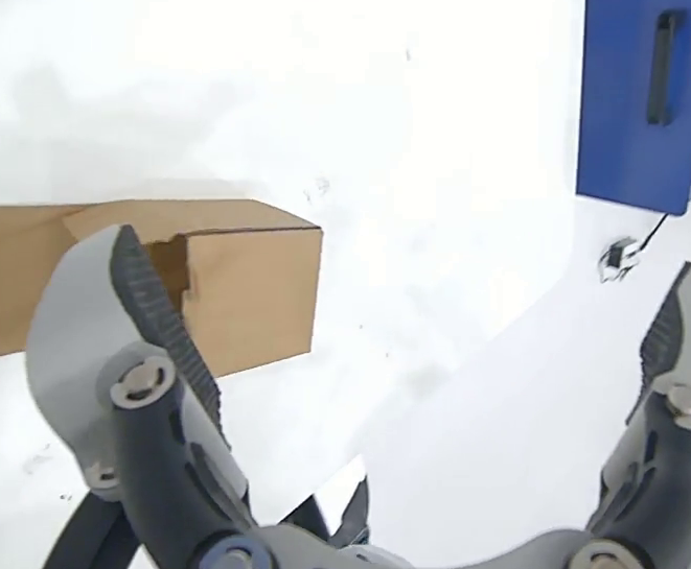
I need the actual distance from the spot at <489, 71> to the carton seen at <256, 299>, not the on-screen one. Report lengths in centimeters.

33.8 cm

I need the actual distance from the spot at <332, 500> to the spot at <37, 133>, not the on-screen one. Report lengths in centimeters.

96.3 cm

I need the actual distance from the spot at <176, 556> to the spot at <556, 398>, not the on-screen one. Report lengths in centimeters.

317.5 cm

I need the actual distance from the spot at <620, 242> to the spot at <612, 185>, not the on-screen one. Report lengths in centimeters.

223.5 cm

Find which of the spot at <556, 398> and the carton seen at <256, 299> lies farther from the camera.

the spot at <556, 398>

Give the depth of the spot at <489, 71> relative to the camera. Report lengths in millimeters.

463 mm

